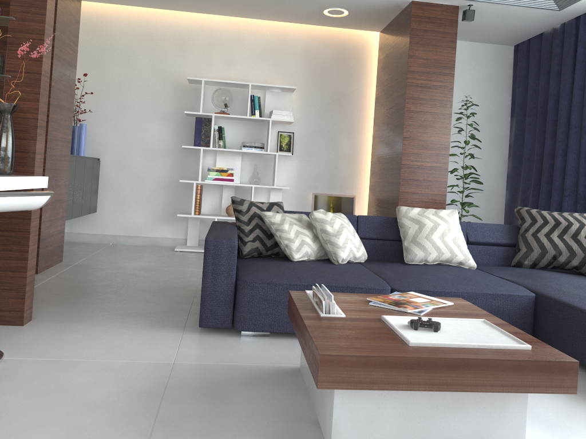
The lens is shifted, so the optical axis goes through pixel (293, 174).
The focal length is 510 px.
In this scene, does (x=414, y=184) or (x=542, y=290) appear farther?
(x=414, y=184)

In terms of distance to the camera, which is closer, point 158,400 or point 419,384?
point 419,384

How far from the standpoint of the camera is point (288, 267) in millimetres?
2881

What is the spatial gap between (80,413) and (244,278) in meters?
1.10

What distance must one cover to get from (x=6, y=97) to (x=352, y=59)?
4065 mm

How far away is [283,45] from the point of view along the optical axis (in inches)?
224

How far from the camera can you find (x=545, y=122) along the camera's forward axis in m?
5.24

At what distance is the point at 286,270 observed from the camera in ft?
9.27

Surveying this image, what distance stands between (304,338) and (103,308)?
5.62 ft

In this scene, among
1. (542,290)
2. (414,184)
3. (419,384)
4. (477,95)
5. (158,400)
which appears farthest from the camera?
(477,95)

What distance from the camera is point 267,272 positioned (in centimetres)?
277

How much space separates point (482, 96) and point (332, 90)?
5.71ft

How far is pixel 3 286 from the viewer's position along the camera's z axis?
2538 millimetres

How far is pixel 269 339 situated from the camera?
2599 millimetres

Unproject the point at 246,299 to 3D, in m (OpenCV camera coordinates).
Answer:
(-0.24, 0.64, 2.59)

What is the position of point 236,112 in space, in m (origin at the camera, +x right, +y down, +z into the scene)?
(-0.63, -0.69, 5.62)

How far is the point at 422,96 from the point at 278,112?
1.54 m

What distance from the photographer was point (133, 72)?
18.0ft

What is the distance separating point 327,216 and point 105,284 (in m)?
1.65

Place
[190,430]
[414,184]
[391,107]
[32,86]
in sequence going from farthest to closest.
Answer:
[391,107] → [414,184] → [32,86] → [190,430]

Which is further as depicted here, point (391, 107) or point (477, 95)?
point (477, 95)

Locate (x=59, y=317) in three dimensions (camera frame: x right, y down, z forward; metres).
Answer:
(-1.26, 0.77, 2.73)

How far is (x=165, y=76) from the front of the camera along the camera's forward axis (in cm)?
553
